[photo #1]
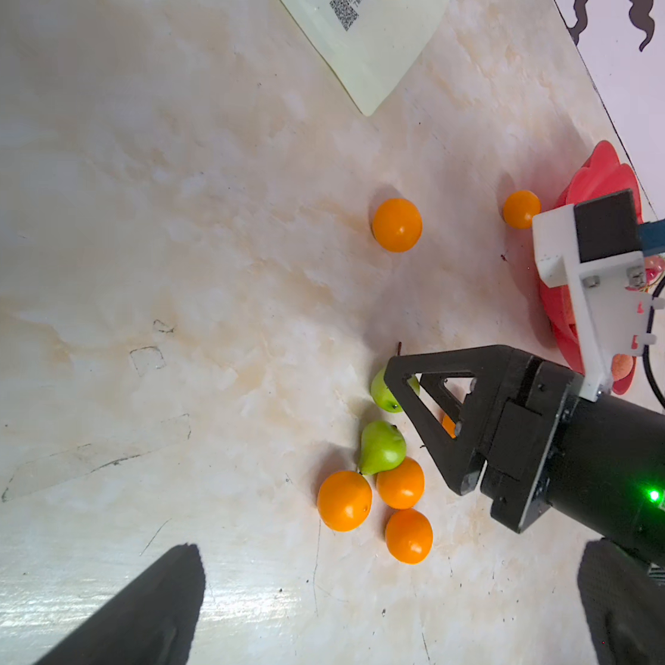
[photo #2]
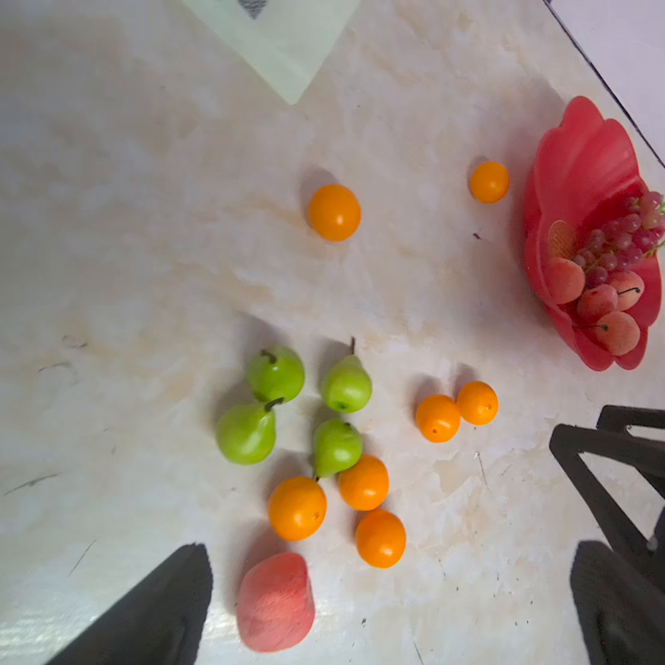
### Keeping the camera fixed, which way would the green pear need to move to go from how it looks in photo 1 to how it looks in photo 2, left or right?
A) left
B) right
A

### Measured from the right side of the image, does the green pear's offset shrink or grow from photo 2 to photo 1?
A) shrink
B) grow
A

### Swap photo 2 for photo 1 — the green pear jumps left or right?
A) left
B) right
B

